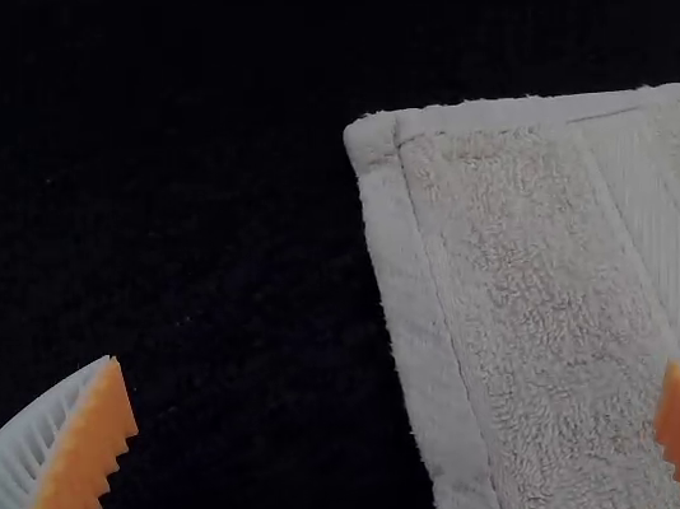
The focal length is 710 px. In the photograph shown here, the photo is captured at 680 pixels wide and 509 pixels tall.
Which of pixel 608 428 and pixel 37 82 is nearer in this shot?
pixel 608 428

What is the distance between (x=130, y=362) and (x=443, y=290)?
73 mm

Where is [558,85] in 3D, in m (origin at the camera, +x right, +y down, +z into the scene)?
(0.062, -0.049, 0.188)

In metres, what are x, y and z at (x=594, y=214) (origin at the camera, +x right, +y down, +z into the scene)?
(0.064, -0.010, 0.167)

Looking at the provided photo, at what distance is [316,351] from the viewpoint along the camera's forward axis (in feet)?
0.496

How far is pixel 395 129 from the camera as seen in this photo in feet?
0.585

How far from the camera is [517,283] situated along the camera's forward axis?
0.521ft

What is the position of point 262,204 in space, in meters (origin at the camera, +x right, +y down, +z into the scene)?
(-0.019, -0.012, 0.168)

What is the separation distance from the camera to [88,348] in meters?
0.150

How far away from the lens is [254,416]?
0.144 m

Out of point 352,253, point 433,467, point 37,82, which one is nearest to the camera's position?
point 433,467

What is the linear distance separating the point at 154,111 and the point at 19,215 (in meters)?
0.047

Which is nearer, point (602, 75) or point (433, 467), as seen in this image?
point (433, 467)

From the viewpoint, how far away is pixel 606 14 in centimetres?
20.4

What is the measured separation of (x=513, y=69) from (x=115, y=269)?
121mm

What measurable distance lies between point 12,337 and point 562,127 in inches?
6.04

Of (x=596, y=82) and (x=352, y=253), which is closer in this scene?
(x=352, y=253)

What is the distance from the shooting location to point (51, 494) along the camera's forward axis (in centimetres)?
8.8

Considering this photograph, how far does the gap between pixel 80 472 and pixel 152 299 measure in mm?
62

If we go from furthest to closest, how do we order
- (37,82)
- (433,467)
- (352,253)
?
(37,82), (352,253), (433,467)

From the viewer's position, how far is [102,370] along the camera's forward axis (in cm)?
11.6

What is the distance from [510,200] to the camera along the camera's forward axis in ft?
0.555

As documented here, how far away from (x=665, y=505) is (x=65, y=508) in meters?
0.123
